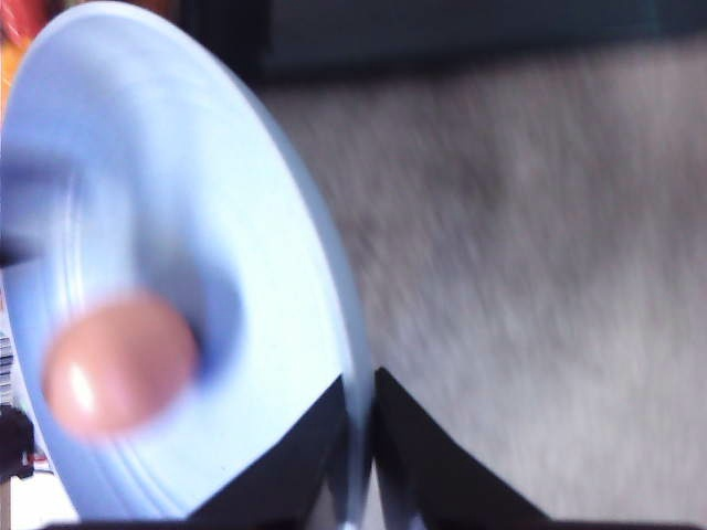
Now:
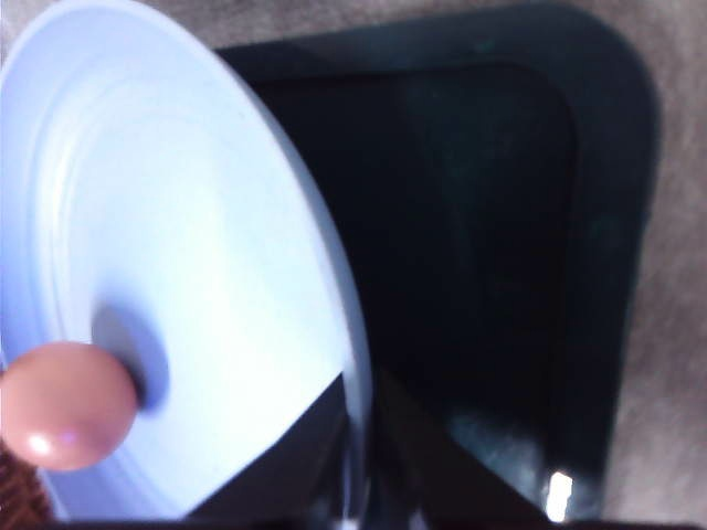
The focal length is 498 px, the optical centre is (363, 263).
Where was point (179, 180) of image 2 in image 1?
out of view
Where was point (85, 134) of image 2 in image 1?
out of view
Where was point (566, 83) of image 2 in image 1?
out of view
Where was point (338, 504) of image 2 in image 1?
on the gripper
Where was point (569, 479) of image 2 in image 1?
out of view
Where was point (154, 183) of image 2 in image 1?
out of view
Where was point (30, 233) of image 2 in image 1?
out of view
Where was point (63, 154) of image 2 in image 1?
out of view
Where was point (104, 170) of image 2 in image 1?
out of view
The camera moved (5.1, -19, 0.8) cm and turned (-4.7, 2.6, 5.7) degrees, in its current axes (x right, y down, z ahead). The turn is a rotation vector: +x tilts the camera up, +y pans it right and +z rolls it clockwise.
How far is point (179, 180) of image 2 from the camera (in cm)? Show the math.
In image 1: out of view, so can't triangulate
Depth by eye ≈ 14.9 cm
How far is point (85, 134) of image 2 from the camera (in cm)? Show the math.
In image 1: out of view, so can't triangulate
Depth by eye ≈ 17.0 cm
